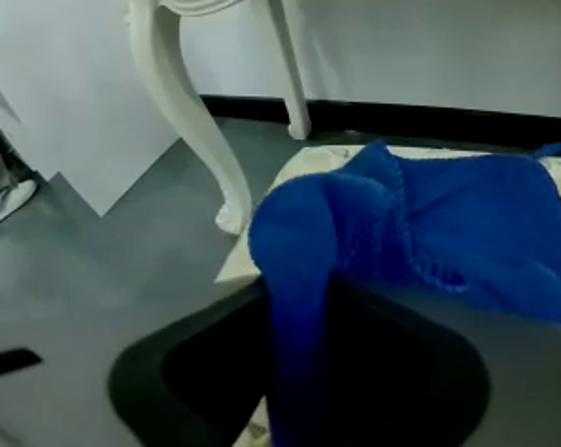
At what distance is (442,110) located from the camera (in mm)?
636

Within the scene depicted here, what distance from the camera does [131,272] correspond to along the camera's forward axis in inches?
30.00

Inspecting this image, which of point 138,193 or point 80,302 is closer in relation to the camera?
point 80,302

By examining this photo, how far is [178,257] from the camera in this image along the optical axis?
29.58 inches

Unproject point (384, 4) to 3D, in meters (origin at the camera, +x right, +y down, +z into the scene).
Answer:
(0.234, -0.477, 0.479)

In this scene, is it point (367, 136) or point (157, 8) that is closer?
point (157, 8)

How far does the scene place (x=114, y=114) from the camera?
0.819 m

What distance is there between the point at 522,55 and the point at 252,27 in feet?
2.388

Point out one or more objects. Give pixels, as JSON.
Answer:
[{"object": "blue cloth", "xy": [439, 225]}]

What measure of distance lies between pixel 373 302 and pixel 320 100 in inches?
32.40

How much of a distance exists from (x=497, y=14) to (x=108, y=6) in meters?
1.070

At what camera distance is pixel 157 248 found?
785mm

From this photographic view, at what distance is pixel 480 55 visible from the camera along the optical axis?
0.472 metres

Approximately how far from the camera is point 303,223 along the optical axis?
107 mm

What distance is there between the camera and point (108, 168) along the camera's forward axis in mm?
878

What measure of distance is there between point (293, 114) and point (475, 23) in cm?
52.8

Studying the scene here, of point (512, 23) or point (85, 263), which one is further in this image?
point (85, 263)

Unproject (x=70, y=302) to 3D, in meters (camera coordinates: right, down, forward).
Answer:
(-0.589, 0.258, 0.754)
